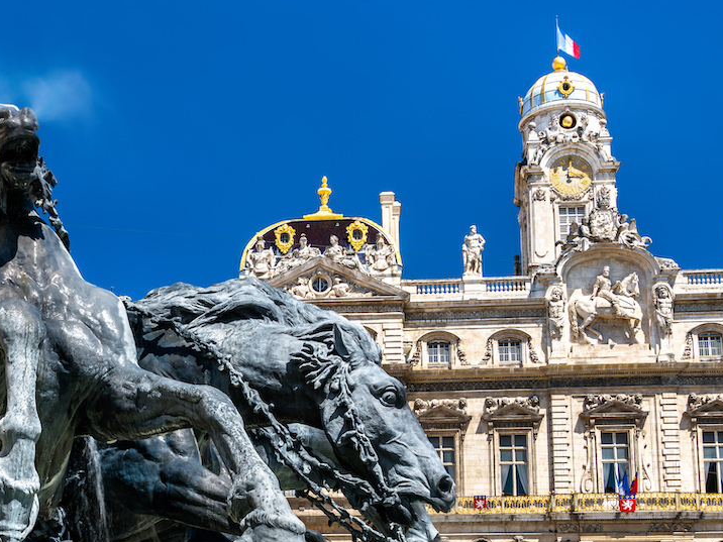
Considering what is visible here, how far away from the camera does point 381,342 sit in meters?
46.4

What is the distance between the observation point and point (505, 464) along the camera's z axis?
46.0 metres

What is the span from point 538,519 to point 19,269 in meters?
40.3

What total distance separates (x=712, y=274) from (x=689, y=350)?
316 centimetres

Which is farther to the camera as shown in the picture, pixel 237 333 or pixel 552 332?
pixel 552 332

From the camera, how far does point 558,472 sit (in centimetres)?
4521

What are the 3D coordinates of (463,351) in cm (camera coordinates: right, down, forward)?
(381, 312, 4712)

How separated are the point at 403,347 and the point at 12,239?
136 feet

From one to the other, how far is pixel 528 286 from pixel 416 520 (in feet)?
137

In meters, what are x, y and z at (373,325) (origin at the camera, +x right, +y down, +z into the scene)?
(0.39, 2.11, 46.90)

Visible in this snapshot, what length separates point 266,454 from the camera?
6405 mm

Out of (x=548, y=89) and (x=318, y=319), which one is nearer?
(x=318, y=319)

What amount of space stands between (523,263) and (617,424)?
9111mm

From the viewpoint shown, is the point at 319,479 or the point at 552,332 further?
the point at 552,332

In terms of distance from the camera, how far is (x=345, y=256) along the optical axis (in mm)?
47158

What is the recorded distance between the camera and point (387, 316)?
46750mm

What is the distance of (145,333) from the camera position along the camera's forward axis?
637cm

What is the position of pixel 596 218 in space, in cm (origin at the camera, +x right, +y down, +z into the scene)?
(862, -186, 4758)

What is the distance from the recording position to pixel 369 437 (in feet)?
21.4

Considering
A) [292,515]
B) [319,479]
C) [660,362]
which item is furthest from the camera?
[660,362]

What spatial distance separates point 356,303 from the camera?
46417mm

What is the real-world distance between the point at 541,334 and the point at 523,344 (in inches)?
29.9

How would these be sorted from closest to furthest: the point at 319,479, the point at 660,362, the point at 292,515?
the point at 292,515 < the point at 319,479 < the point at 660,362
